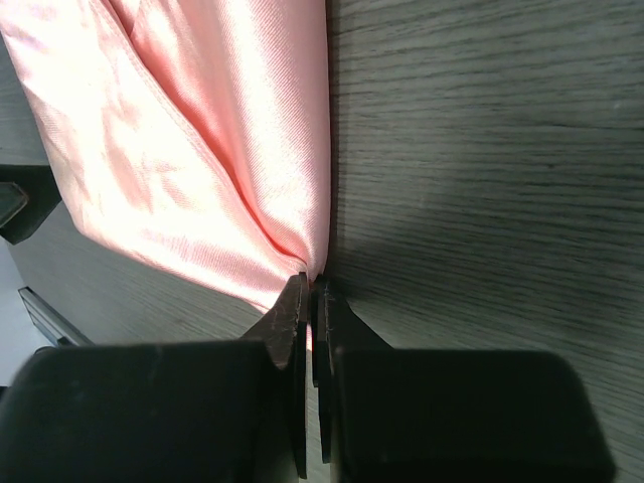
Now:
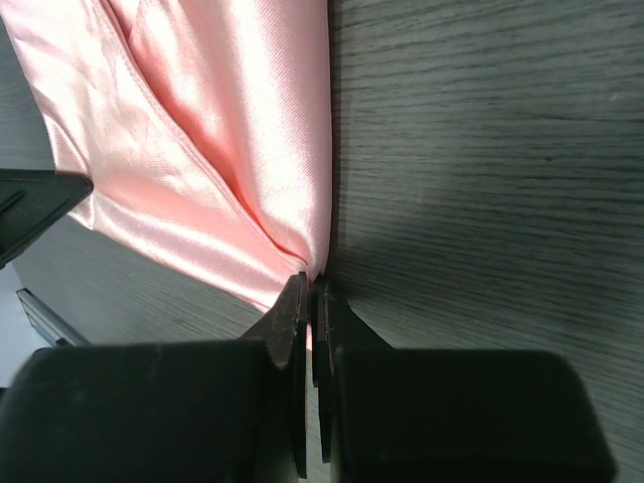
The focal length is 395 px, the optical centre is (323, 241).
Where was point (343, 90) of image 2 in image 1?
[342, 94]
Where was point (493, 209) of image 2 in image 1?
[495, 215]
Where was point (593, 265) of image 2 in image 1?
[595, 272]
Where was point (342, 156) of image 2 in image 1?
[341, 160]
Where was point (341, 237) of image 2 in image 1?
[341, 241]
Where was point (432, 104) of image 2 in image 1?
[434, 109]
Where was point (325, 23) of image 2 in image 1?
[327, 27]
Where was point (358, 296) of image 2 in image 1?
[359, 299]
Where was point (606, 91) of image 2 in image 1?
[609, 98]
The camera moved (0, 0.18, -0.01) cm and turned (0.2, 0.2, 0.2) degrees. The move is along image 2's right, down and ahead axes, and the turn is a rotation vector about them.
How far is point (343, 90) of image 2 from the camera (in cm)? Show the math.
In image 1: (342, 94)
Lens distortion: small
Corrected for the turn = (342, 94) rotated by (-0.2, -0.2, -0.2) degrees = (340, 96)
Parallax in y = 96 − 90 = 6 px, too small to triangulate
Estimated depth ≈ 11.7 cm
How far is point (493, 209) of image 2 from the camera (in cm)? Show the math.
In image 1: (495, 215)
Lens distortion: small
Corrected for the turn = (495, 215) rotated by (-0.2, -0.2, -0.2) degrees = (493, 216)
Parallax in y = 216 − 209 = 7 px, too small to triangulate
Estimated depth ≈ 10.2 cm
